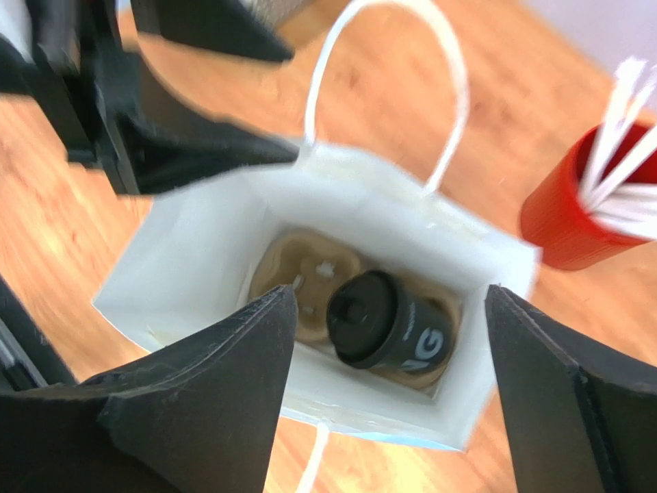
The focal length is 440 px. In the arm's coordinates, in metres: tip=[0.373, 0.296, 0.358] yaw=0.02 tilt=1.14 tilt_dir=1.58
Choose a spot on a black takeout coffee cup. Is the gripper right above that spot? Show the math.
Black takeout coffee cup: at (389, 331)
Going straight down, the gripper lands at: (387, 334)
Gap right in the picture ≈ 0.001 m
Gap up in the picture ≈ 0.003 m
Picture right, in the arm's axes = (cos(yaw), sin(yaw)) = (cos(0.02), sin(0.02)) = (1.000, 0.020)
Picture up, in the arm's axes = (-sin(yaw), cos(yaw)) = (-0.020, 1.000)
Move = gap right · picture right + gap up · picture up = 0.001 · (1.000, 0.020) + 0.003 · (-0.020, 1.000) = (0.001, 0.003) m
Target = tip + move = (0.373, 0.296) + (0.001, 0.003) = (0.374, 0.299) m
Distance to move = √(0.001² + 0.003²) = 0.003 m
Lined up (within 0.02 m)? 0.003 < 0.02, so yes
